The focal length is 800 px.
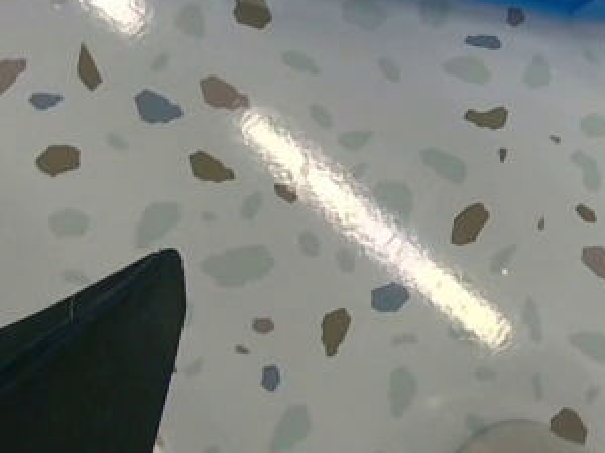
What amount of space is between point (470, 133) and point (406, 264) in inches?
2.48

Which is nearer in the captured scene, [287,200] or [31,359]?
[31,359]

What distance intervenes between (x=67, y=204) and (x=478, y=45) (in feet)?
0.595

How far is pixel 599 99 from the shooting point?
1.113 ft

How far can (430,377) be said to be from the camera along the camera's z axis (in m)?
0.327

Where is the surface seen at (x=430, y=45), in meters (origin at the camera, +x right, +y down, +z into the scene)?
(0.055, -0.078, 0.336)

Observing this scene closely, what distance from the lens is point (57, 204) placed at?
1.057ft

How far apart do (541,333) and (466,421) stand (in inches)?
1.92

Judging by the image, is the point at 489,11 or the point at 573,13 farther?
the point at 489,11

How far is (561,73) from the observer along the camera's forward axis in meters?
0.339

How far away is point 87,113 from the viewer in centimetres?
32.5

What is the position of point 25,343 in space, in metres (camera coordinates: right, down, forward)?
(-0.035, 0.015, 0.108)

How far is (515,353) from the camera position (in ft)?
1.084

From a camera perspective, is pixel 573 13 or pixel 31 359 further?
pixel 573 13

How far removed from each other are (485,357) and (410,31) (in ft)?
0.468

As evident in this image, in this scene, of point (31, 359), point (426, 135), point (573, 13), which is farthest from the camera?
point (426, 135)

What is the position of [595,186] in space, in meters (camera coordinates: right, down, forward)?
(0.130, -0.018, 0.337)

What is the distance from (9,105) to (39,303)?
0.077 metres

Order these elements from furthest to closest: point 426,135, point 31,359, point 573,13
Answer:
point 426,135 > point 573,13 > point 31,359

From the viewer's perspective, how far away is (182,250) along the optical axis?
0.324 m

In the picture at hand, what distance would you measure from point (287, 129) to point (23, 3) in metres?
0.115

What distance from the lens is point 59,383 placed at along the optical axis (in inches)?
4.30

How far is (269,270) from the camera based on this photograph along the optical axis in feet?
1.069
